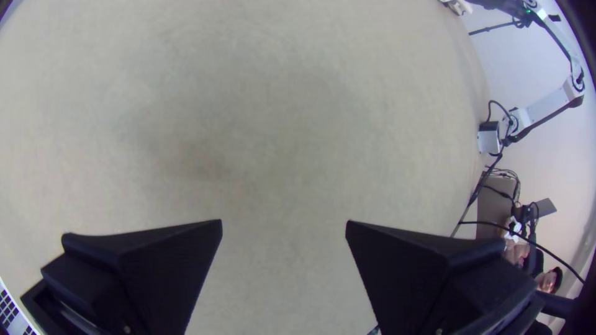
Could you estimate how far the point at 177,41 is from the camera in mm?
139

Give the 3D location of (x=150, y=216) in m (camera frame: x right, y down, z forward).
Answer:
(-0.104, 0.035, 0.143)

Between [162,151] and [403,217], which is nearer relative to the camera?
[162,151]

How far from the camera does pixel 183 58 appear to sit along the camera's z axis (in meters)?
0.14

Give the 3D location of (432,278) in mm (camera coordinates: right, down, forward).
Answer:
(41, 29, 43)

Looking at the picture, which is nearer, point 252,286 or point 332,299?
point 252,286

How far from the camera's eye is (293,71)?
177 millimetres

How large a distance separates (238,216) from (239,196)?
16 mm

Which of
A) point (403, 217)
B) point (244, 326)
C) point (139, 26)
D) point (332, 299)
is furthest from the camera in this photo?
point (403, 217)

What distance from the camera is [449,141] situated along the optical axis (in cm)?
28.0

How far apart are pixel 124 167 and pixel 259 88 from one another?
0.13m

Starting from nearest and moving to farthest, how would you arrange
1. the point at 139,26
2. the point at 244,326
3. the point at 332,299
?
the point at 139,26, the point at 244,326, the point at 332,299

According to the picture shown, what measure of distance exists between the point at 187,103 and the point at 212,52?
0.05 m

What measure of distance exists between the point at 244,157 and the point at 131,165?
9.2cm

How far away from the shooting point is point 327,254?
0.20 meters

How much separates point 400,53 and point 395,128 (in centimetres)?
11.4

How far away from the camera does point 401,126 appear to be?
22.9 centimetres

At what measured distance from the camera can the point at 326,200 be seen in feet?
0.64

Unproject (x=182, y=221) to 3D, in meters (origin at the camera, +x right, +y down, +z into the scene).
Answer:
(-0.079, 0.039, 0.152)

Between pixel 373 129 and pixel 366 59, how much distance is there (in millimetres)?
83

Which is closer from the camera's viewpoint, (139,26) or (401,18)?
(139,26)

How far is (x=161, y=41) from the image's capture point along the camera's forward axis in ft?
0.44

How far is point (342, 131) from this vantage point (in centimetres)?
19.7
